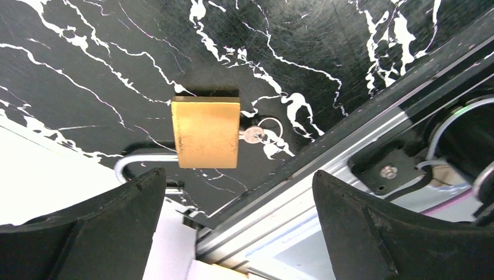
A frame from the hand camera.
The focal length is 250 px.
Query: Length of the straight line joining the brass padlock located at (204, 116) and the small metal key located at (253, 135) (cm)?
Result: 5.1 centimetres
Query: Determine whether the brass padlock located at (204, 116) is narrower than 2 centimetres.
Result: no
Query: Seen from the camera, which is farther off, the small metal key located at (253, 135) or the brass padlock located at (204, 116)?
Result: the small metal key
